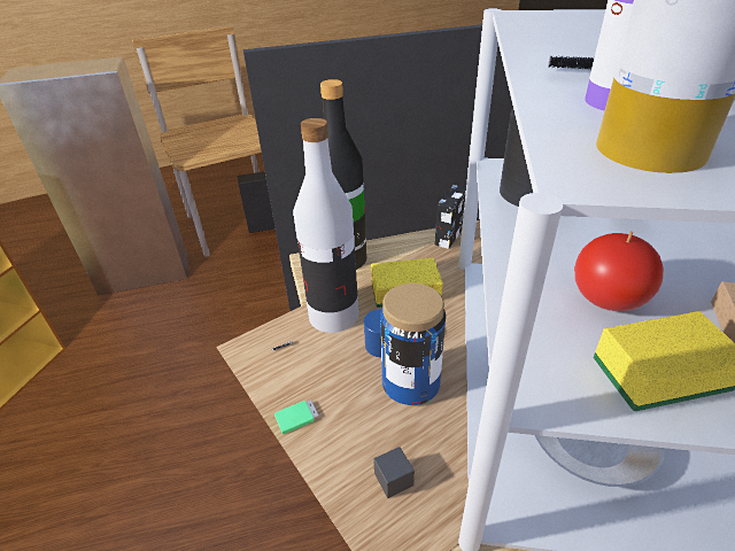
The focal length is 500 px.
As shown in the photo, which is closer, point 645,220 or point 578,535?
point 578,535

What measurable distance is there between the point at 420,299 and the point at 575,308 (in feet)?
0.54

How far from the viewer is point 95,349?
6.103ft

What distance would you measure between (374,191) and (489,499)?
32.16 inches

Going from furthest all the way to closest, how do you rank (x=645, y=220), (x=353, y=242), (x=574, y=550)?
(x=353, y=242) > (x=645, y=220) > (x=574, y=550)

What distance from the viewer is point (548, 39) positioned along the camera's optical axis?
0.49m

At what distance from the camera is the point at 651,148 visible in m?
0.27

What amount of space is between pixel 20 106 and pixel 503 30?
5.543ft

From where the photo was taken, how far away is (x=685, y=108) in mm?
250

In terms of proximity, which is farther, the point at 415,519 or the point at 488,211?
the point at 488,211

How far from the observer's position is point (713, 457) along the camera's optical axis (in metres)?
0.55

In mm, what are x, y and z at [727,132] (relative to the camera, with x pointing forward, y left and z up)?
(309, -223, 89)

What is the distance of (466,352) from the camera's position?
0.68m

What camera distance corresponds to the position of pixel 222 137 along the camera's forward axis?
7.255ft

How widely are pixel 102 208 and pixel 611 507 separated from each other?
75.48 inches

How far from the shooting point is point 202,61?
219.6cm

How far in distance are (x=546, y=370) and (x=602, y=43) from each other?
24.5 cm

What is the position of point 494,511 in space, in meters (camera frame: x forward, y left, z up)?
(0.511, -0.130, -0.242)

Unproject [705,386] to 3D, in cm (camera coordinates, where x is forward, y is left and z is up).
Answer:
(37.3, -25.3, -8.3)

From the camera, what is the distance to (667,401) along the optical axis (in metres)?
0.38

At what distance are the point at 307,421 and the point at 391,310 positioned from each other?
0.18 m

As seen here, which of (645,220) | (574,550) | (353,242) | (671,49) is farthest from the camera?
(353,242)
